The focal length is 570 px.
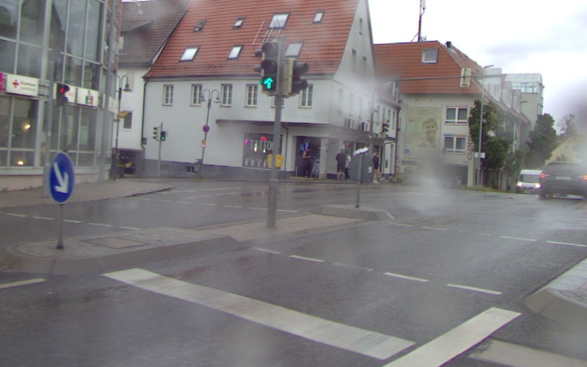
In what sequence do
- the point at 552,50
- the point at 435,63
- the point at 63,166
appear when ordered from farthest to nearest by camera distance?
1. the point at 435,63
2. the point at 63,166
3. the point at 552,50

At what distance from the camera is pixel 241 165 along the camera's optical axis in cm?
3424

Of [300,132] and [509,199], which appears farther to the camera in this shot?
[300,132]

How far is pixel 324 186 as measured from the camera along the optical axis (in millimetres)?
34644

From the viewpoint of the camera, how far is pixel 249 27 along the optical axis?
3654 centimetres

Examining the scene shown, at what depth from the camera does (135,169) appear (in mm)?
36869

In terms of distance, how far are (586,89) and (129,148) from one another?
119 ft

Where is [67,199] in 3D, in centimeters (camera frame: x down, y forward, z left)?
(18, 639, 265)

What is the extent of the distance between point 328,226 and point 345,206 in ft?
6.83

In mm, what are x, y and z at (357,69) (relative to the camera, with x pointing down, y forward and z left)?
(-7168, 37500, -4077)

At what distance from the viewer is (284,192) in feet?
109

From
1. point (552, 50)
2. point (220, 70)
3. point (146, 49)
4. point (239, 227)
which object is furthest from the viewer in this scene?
point (146, 49)

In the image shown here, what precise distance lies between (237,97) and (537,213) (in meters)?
29.5

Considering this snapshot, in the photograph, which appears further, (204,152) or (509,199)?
(204,152)

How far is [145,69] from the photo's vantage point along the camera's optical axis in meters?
36.6

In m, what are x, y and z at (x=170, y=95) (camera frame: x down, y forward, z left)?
(-5.46, 35.89, 8.01)

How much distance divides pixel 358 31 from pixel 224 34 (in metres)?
8.77

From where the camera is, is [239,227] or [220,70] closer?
[239,227]

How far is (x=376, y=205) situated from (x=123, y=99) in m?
29.1

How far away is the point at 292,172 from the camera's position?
33020 mm

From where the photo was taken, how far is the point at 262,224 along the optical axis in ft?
31.8

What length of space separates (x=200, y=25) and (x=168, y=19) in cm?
275

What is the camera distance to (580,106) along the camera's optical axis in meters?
5.51
